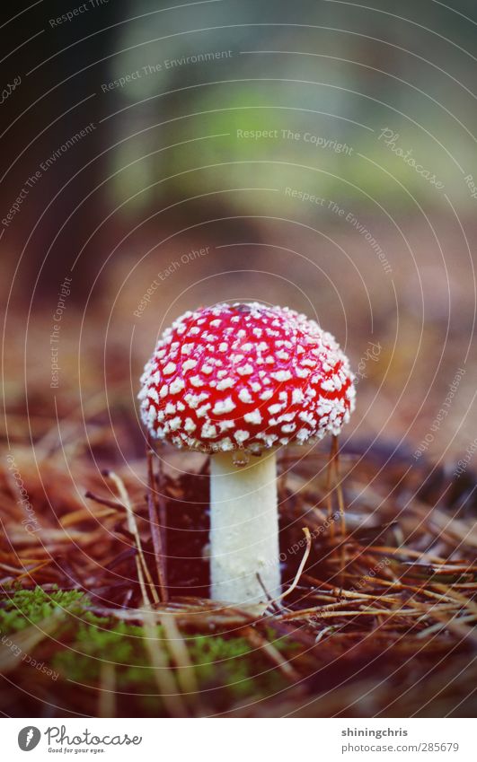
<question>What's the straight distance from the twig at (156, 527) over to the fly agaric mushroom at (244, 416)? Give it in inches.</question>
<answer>3</answer>
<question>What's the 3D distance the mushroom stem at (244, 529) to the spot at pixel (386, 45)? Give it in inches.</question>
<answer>8</answer>
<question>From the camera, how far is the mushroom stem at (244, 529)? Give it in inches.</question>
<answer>12</answer>
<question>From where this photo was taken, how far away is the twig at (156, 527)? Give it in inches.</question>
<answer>12</answer>
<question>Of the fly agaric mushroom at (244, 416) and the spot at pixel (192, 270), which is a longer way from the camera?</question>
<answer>spot at pixel (192, 270)</answer>
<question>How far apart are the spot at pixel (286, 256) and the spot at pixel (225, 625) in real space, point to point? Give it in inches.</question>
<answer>6</answer>
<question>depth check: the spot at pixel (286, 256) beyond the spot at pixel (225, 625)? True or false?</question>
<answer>true</answer>
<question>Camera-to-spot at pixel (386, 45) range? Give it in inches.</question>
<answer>12</answer>
